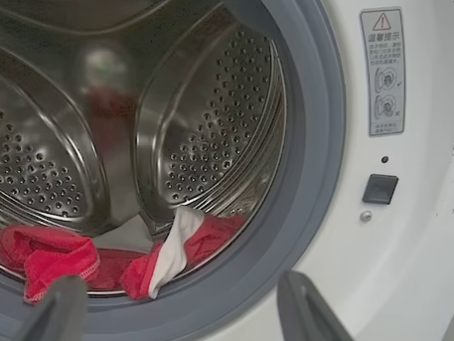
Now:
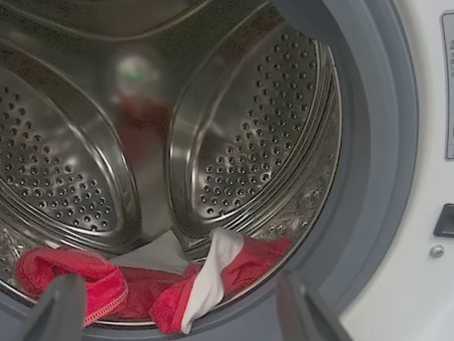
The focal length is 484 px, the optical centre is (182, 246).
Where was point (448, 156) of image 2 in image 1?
[371, 133]
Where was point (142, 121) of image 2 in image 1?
[110, 111]
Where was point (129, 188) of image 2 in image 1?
[98, 176]
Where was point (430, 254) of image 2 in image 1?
[360, 218]
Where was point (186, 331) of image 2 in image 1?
[153, 296]
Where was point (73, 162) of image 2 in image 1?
[43, 151]
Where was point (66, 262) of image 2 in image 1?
[41, 236]
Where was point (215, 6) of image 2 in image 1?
[176, 4]
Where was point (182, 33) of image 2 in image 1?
[146, 28]
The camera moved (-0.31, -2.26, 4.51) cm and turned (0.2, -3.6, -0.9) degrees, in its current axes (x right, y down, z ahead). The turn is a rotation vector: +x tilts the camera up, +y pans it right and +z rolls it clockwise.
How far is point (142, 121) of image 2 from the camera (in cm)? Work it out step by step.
Same point in image 1: (110, 111)
Lens distortion: small
With the camera's turn undone = (110, 111) rotated by (-0.2, 3.6, 0.9) degrees = (143, 113)
Shift in y = 113 − 121 = -8 px, too small to triangulate
Estimated depth ≈ 62.4 cm
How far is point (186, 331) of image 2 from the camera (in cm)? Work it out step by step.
Same point in image 1: (153, 296)
Lens distortion: small
With the camera's turn undone = (153, 296) rotated by (-0.2, 3.6, 0.9) degrees = (183, 297)
Shift in y = 297 − 331 = -34 px
Pixels from centre = 297 − 246 = 51 px
Depth = (focal length × move down − pixels from centre × move ahead) / shift = (484 × (-2.26) − 51 × 4.51) / (-34) = (-1093.84 − 230.01) / (-34) = -1323.85 / (-34) = 38.9 cm
